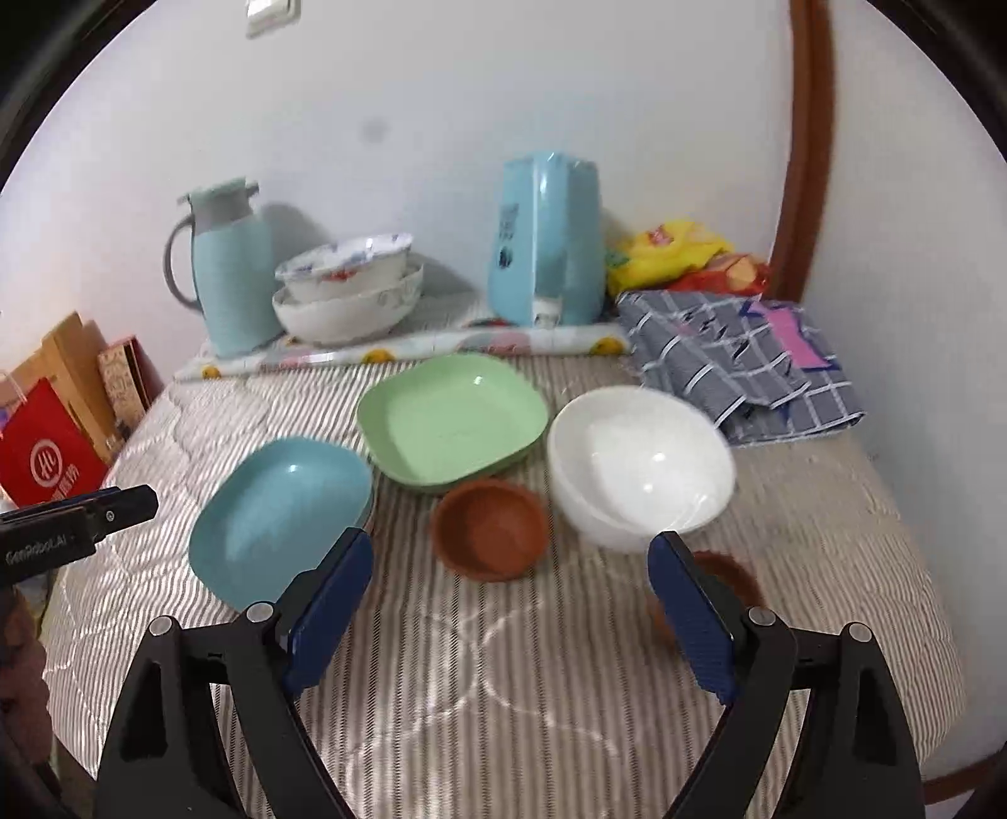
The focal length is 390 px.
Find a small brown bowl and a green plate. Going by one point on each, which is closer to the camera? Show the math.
Small brown bowl: at (488, 527), depth ≈ 24.9 cm
Green plate: at (452, 419), depth ≈ 34.2 cm
Compare the depths: 24.9 < 34.2
Closer to the camera: small brown bowl
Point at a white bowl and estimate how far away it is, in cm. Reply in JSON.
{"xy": [330, 322], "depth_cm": 36.9}
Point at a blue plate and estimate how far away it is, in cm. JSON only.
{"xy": [288, 501], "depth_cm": 26.2}
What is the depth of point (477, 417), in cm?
34.4
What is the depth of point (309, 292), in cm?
36.3
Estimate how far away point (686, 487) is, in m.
0.246
